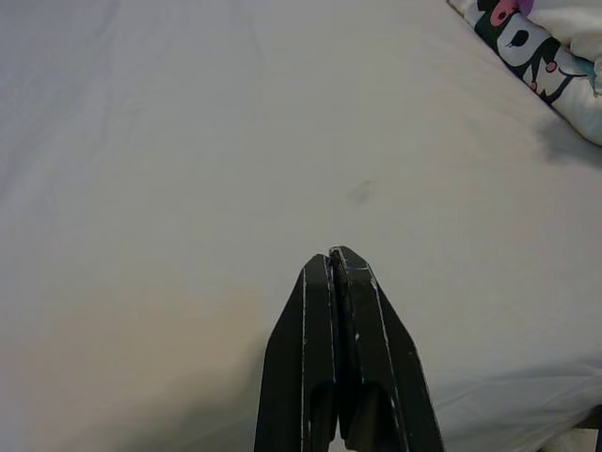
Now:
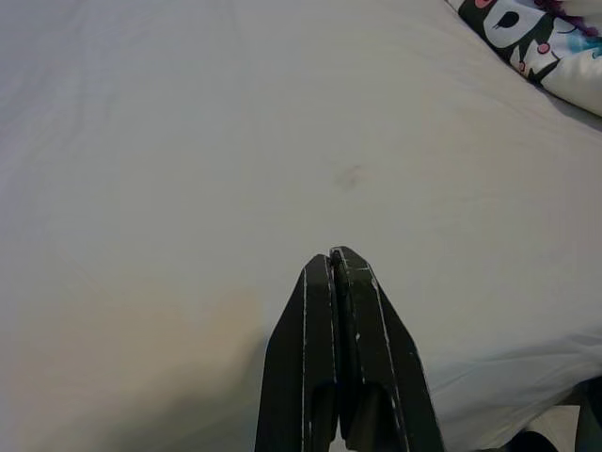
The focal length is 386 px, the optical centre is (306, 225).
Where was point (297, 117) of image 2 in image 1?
[310, 131]
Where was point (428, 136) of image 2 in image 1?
[439, 151]
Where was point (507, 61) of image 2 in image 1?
[521, 78]
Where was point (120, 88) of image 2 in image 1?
[141, 101]
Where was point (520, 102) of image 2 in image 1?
[533, 119]
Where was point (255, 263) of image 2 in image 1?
[263, 272]
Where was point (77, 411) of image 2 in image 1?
[86, 411]
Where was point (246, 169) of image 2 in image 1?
[258, 180]
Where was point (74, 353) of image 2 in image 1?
[85, 355]
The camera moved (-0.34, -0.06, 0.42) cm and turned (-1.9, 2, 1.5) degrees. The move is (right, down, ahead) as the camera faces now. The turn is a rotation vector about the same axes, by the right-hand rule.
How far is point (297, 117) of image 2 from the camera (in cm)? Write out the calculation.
In image 1: (310, 131)
Lens distortion: small
Corrected for the turn = (310, 131) rotated by (1.9, -2, -1.5) degrees = (294, 117)
Shift in x = 294 - 297 = -3 px, too small to triangulate
Depth by eye ≈ 32.1 cm
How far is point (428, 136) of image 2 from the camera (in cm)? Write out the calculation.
In image 1: (439, 151)
Lens distortion: small
Corrected for the turn = (439, 151) rotated by (1.9, -2, -1.5) degrees = (423, 135)
Shift in x = 423 - 428 = -5 px, too small to triangulate
Depth by eye ≈ 31.7 cm
